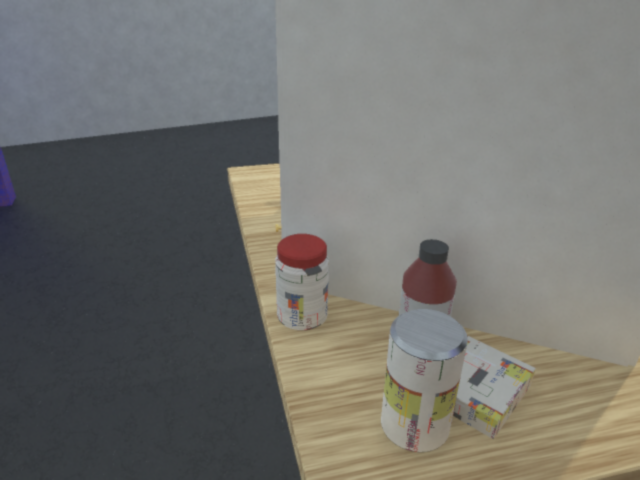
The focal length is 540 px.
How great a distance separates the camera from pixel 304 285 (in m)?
0.604

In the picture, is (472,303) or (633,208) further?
(472,303)

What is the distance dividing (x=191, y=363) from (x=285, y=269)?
108.2 cm

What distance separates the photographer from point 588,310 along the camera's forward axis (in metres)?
0.585

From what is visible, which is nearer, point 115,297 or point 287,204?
point 287,204

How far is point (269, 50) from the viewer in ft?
11.156

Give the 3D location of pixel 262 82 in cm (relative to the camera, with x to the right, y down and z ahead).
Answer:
(-37.4, -102.4, 348.1)

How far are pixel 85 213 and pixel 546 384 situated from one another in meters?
2.226

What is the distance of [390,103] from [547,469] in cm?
38.1

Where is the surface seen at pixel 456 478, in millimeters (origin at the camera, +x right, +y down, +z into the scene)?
(121, 212, 475)

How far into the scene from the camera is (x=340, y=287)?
696 mm

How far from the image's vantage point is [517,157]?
0.535m

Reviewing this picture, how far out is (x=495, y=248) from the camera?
590 mm

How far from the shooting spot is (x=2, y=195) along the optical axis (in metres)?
2.391

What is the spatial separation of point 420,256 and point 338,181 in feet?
0.442

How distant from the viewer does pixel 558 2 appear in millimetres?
460

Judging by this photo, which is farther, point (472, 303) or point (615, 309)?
point (472, 303)
